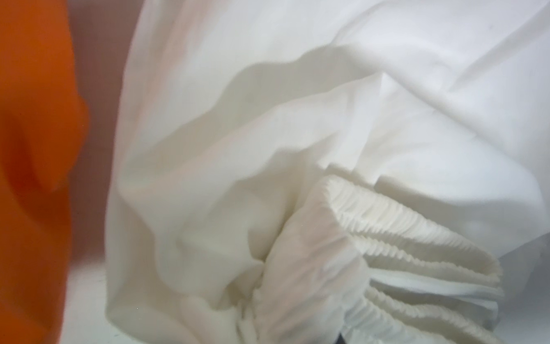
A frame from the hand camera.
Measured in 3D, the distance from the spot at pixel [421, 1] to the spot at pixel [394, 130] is 5.0 centimetres.
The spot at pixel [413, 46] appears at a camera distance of 10.9 centimetres.
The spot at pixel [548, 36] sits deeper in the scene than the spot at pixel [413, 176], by 2.4 centimetres.
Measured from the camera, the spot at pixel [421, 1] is 10.7 centimetres away.
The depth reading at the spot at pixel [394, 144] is 10.9 centimetres.
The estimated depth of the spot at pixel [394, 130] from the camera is 10.8 centimetres.
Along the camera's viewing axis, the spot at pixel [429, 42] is 11.1 centimetres out.
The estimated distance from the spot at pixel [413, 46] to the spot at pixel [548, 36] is 9.6 centimetres.
